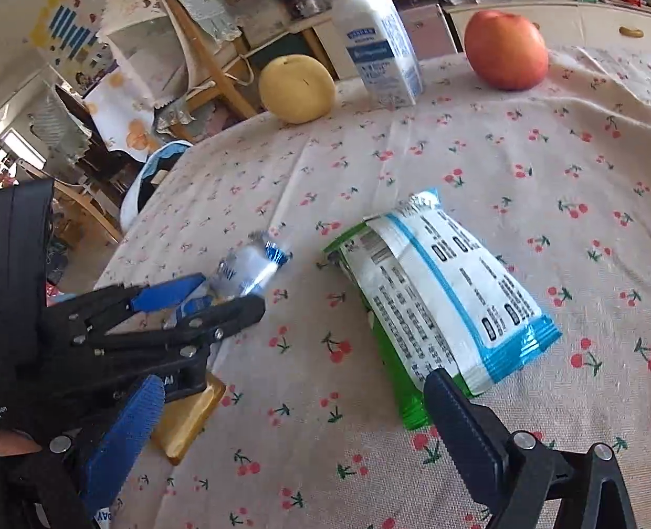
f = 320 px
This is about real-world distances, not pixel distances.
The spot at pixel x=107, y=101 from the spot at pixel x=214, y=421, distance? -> 147.3 centimeters
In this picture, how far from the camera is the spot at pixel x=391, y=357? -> 12.8 centimeters
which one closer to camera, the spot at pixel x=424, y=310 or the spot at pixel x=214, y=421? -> the spot at pixel x=424, y=310
